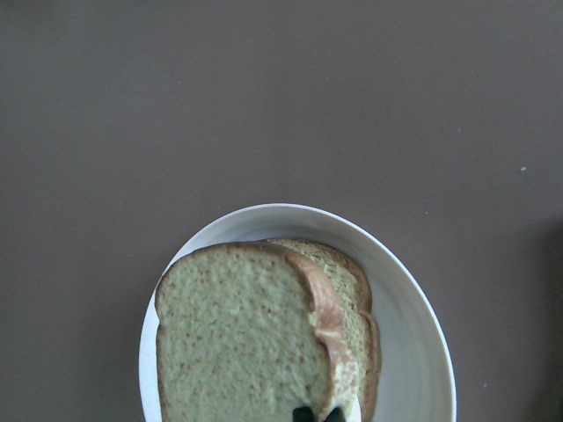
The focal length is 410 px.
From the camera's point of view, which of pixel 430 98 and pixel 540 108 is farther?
pixel 430 98

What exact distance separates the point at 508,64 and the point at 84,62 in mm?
363

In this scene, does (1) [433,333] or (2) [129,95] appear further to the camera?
(2) [129,95]

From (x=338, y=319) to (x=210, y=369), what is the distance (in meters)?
0.062

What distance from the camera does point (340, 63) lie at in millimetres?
279

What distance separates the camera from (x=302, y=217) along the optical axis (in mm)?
270

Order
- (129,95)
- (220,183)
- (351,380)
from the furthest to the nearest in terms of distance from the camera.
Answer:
1. (129,95)
2. (220,183)
3. (351,380)

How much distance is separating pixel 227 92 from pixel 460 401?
0.854ft

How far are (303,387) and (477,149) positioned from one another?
0.169m

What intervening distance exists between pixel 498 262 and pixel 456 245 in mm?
23

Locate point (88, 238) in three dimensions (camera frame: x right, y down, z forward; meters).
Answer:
(-0.174, 0.026, 0.365)

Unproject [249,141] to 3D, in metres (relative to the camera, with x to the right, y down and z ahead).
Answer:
(-0.025, -0.051, 0.303)

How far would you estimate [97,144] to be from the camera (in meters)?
0.373

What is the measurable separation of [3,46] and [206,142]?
31.9 cm

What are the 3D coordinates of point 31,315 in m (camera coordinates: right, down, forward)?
(-0.240, 0.101, 0.387)

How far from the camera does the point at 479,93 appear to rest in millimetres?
241

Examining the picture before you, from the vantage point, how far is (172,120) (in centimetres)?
33.7

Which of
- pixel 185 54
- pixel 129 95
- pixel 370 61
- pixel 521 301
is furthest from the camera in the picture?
pixel 129 95

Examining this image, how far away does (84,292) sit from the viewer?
0.359 meters

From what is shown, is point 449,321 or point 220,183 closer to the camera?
point 449,321

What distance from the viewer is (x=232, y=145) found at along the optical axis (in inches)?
12.19

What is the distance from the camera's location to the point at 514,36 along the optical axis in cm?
23.6

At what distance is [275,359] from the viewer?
0.539 feet
